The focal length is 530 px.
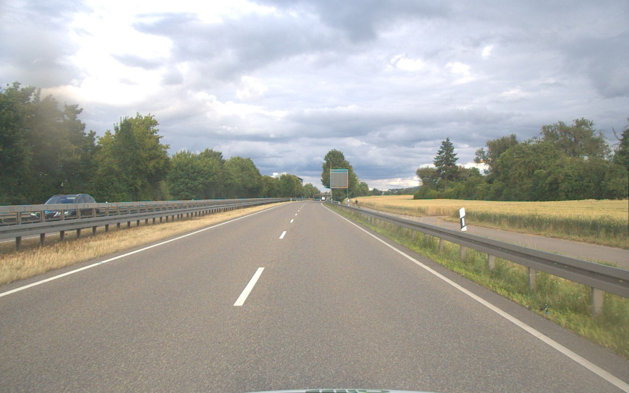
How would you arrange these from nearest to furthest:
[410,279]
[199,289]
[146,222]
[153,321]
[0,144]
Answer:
[153,321] < [199,289] < [410,279] < [146,222] < [0,144]

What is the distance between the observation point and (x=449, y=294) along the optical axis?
841 cm

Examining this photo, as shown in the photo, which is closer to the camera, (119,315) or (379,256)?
(119,315)

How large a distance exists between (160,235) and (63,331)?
45.5ft

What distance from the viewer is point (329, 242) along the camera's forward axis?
59.4 feet

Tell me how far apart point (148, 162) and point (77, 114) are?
55.9 ft

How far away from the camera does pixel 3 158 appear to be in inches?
1363

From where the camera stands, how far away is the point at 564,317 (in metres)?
6.70

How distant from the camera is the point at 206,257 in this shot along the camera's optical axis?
42.8ft

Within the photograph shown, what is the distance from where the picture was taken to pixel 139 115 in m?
63.7

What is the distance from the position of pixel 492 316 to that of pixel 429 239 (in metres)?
10.1

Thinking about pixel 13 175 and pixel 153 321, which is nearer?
pixel 153 321

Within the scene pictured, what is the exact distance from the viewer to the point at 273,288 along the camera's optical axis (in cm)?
890

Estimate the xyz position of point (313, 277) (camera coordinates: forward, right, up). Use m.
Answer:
(10.09, -0.12, -1.52)

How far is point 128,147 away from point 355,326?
5645 centimetres

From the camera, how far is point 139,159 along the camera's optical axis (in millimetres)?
61075

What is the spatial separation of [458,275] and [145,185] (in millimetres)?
60325

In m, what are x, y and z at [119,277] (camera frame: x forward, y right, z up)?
(9.79, -3.70, -1.49)

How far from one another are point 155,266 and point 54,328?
5.45 m

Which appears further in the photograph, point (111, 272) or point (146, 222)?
point (146, 222)

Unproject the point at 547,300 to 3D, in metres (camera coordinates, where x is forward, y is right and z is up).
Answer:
(7.74, 3.34, -1.50)

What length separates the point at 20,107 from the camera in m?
38.7

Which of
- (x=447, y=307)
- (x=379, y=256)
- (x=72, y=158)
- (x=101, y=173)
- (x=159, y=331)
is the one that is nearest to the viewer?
(x=159, y=331)
